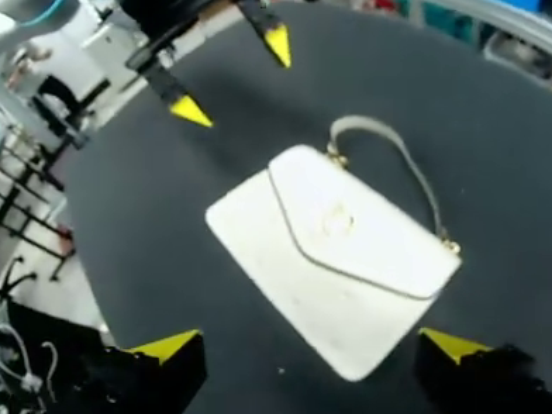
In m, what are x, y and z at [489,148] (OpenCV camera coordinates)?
(0.252, -0.075, 0.286)

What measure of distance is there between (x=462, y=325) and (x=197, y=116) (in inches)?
11.87

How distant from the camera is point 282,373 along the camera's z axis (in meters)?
0.24

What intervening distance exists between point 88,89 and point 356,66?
10.578ft

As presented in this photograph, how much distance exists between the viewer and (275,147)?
376mm

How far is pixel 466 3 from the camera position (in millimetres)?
556

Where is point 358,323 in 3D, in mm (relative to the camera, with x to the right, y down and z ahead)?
(58, 83, 196)

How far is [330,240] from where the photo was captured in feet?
0.76

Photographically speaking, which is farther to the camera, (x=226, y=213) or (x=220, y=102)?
(x=220, y=102)

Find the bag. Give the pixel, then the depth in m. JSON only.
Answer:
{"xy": [338, 255], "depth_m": 0.224}

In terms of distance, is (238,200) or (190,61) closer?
(238,200)

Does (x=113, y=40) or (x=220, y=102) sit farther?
(x=113, y=40)

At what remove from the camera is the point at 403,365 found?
0.21 m

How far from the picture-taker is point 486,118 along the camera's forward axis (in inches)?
12.07

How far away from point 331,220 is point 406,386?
16.0 centimetres

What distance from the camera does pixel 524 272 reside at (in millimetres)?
211

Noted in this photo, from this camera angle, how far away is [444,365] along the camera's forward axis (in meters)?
0.07

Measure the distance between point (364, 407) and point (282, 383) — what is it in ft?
0.25
